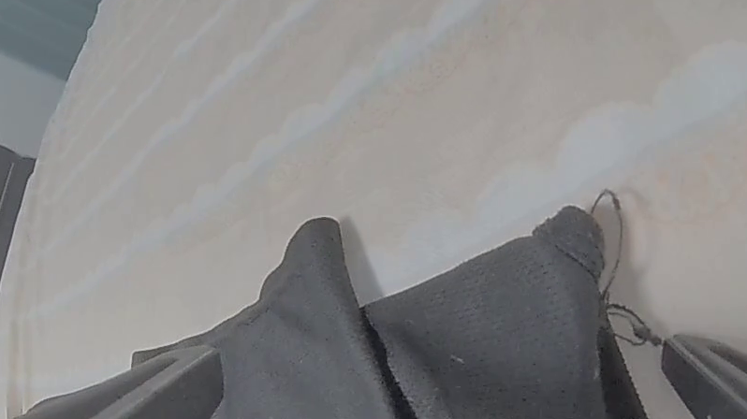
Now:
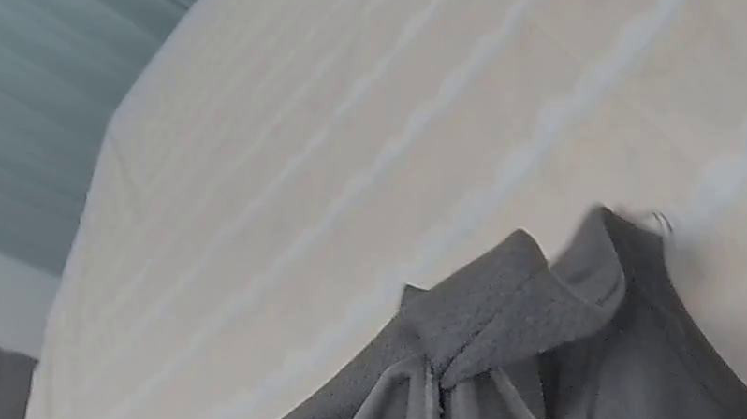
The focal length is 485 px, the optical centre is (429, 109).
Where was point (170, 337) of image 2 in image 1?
[123, 152]
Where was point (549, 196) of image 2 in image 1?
[480, 55]
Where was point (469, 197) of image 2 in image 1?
[395, 38]
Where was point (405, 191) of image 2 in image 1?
[337, 21]
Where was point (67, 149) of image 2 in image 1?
out of view
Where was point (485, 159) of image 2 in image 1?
out of view
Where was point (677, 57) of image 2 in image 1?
out of view
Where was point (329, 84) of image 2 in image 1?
out of view
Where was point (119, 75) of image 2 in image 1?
out of view
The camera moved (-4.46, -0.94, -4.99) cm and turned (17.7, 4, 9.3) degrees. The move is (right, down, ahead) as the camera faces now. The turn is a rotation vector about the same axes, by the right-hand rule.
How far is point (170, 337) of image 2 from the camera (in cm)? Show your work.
In image 1: (123, 152)
Lens distortion: too large to triangulate
Depth by eye ≈ 38.1 cm
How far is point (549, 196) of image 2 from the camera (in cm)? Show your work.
In image 1: (480, 55)
Lens distortion: small
Corrected for the turn = (480, 55) rotated by (-17.7, -4, -9.3) degrees = (449, 201)
Shift in x = 449 - 549 = -100 px
Pixels from centre = 449 - 429 = 20 px
Depth = (focal length * move right - pixels from centre * move ahead) / shift = (485 * (-4.46) - 20 * (-4.99)) / (-100) = (-2163.1 - (-99.8)) / (-100) = -2063.3 / (-100) = 20.6 cm
